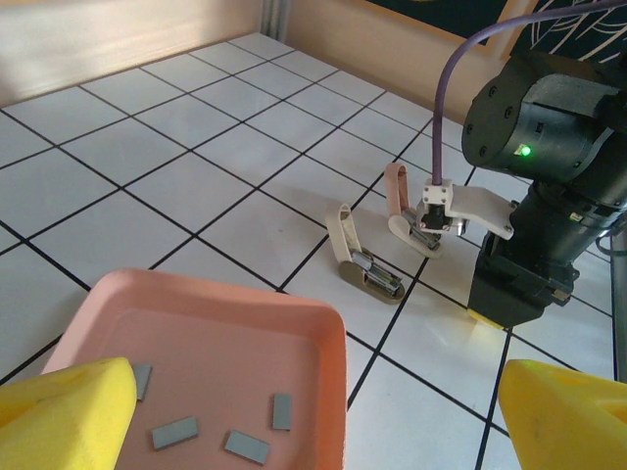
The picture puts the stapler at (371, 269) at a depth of 363 mm.
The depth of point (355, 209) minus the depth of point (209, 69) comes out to -170 mm.
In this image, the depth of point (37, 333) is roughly 280 mm.
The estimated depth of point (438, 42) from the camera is 681 mm.
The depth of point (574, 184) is 251 mm.
